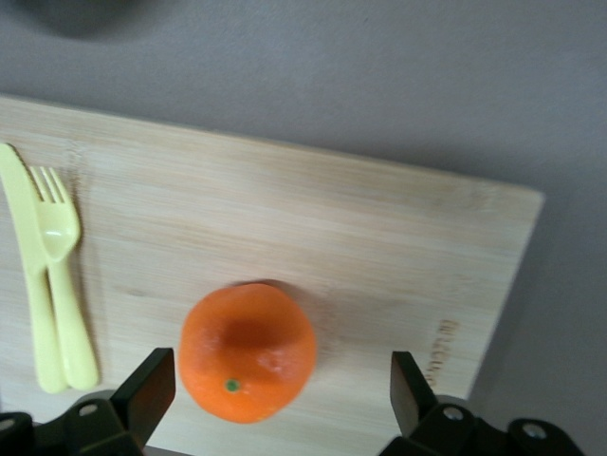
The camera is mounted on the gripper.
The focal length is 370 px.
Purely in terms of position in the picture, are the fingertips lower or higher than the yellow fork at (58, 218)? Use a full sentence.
In the picture, the fingertips appear lower than the yellow fork at (58, 218).

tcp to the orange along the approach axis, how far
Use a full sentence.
The approach-axis offset between the TCP and the orange is 1.8 cm.

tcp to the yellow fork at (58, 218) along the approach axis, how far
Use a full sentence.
The approach-axis offset between the TCP and the yellow fork at (58, 218) is 6.0 cm.

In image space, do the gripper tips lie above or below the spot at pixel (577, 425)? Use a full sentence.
The gripper tips appear above the spot at pixel (577, 425) in the picture.

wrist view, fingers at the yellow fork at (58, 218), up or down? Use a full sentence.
For the fingers to point right at the yellow fork at (58, 218), the wrist-cam view says move up.

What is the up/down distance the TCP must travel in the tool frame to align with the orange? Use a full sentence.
In the wrist camera image, the vertical offset of the orange from the gripper's pointing line is 0.3 cm up.

